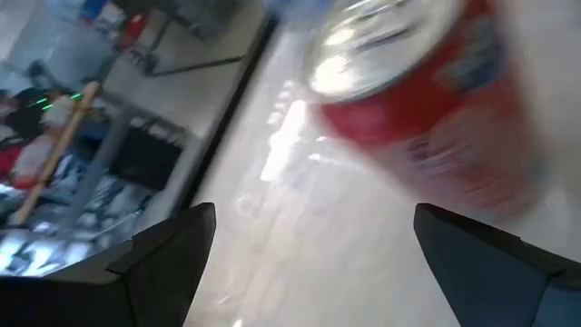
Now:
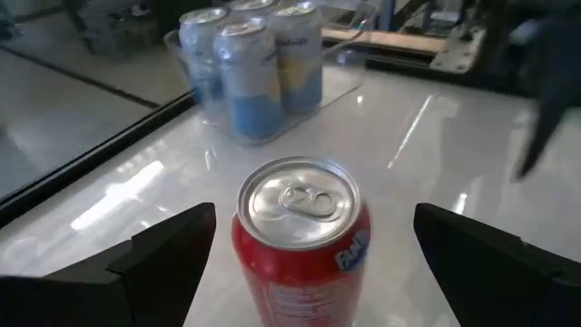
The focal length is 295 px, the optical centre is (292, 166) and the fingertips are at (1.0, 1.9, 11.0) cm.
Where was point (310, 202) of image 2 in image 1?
[381, 22]
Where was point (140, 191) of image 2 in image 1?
[300, 130]
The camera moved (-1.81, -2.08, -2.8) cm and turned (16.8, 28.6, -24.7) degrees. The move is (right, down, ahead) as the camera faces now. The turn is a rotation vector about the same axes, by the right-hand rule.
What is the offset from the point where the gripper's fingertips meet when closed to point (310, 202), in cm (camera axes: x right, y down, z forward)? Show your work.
Match in image 1: (381, 22)
Lens distortion: small
Corrected for the turn = (381, 22) rotated by (-16.8, -28.6, 24.7) degrees = (261, 135)
Parallax in y = 135 − 202 = -67 px
Pixels from centre = 135 − 166 = -31 px
Depth = (focal length × move down − pixels from centre × move ahead) ÷ parallax = (295 × (-2.08) − (-31) × (-2.8)) ÷ (-67) = (-613.6 − 86.8) ÷ (-67) = -700.4 ÷ (-67) = 10.5 cm
Right of the camera = (x − centre x) × depth ÷ focal length = (310 − 292) × 10.5 ÷ 295 = 0.6 cm
Down from the camera = (y − centre y) × depth ÷ focal length = (202 − 166) × 10.5 ÷ 295 = 1.3 cm
Offset = (right, down, depth) − fingertips = (0.6, 1.3, 10.5) − (1.0, 1.9, 11.0) = (-0.4, -0.6, -0.5) cm
Between the fingers? yes
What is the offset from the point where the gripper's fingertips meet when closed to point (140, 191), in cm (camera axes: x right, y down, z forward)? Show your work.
Match in image 1: (300, 130)
Lens distortion: small
Corrected for the turn = (300, 130) rotated by (-16.8, -28.6, 24.7) degrees = (142, 190)
Parallax in x = 142 − 140 = 2 px, too small to triangulate
Depth by eye ≈ 31.3 cm
Right of the camera ≈ -16.3 cm
Down from the camera ≈ 2.7 cm
Offset = (right, down, depth) − fingertips = (-16.3, 2.7, 31.3) − (1.0, 1.9, 11.0) = (-17.3, 0.8, 20.3) cm
Between the fingers? no
